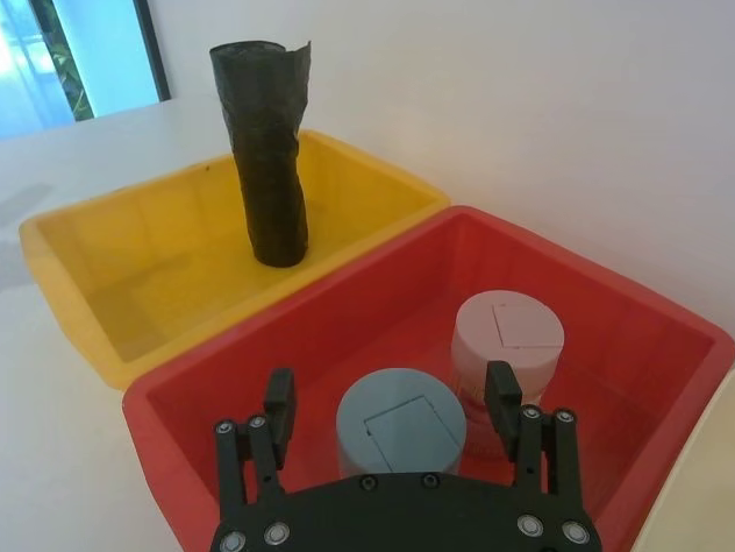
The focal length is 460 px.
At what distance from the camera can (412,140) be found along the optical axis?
407mm

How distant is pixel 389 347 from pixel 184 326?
0.147 m

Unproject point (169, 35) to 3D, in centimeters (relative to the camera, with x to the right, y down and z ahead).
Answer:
(-30.0, -36.3, 68.5)

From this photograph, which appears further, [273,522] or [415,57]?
[415,57]

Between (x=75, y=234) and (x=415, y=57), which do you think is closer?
(x=75, y=234)

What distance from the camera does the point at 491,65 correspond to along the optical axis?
0.324m

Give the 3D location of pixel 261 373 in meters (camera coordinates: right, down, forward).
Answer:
(-0.057, 0.052, 0.246)

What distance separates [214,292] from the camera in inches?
13.84

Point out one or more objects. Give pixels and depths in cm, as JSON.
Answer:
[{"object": "grey-capped jar", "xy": [401, 420], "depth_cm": 17.4}, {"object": "white-capped jar", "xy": [508, 339], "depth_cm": 20.4}]

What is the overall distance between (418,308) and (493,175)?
125 millimetres

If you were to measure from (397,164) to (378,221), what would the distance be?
0.252 ft

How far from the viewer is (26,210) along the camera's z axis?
0.450 metres

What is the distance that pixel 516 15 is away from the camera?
0.296 metres

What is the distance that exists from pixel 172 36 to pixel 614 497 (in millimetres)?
779

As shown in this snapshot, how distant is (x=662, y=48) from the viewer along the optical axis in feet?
0.811

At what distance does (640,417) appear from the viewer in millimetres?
263

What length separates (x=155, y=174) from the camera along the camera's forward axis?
0.499 meters

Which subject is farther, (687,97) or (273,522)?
(687,97)
